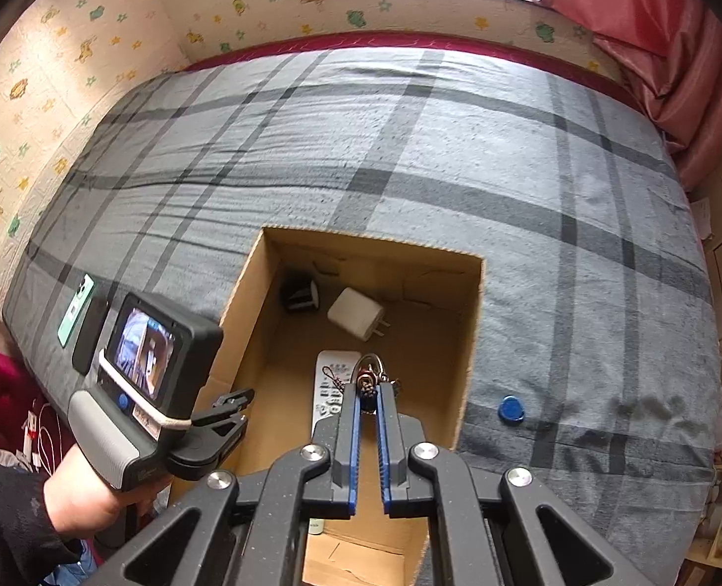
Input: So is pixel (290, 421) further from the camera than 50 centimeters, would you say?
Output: nope
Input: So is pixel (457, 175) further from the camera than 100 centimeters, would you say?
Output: nope
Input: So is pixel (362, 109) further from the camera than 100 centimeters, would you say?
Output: nope
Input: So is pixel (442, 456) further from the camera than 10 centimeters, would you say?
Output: nope
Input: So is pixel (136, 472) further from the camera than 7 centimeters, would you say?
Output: yep
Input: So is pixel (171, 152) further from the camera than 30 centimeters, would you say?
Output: yep
